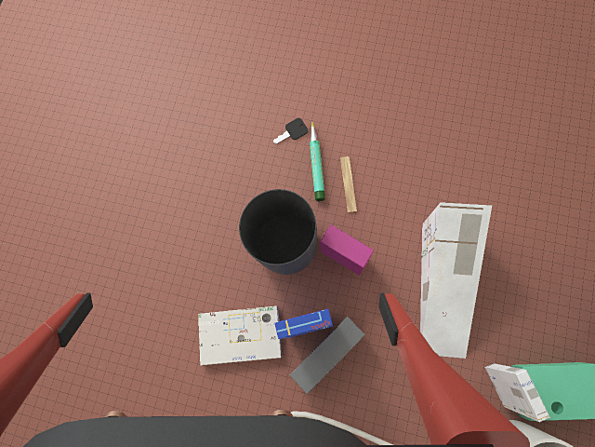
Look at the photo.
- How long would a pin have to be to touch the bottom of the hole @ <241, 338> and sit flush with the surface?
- 0.5 centimetres
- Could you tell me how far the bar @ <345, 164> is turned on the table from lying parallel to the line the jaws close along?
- 84°
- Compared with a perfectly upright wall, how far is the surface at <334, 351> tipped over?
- 90°
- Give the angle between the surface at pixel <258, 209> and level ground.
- 89°
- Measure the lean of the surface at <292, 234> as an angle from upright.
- 90°
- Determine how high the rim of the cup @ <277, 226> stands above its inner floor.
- 9.5 centimetres
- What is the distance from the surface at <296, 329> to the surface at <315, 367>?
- 9.3 centimetres
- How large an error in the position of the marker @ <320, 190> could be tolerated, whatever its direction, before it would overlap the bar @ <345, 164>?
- 2.6 centimetres
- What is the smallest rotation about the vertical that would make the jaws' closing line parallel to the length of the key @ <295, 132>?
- 30°
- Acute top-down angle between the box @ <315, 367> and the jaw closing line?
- 44°
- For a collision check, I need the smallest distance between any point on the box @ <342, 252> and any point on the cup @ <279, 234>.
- 0.5 centimetres
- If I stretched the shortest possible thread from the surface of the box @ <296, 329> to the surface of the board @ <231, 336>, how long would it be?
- 0.8 centimetres
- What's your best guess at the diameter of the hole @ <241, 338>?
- 0.9 centimetres
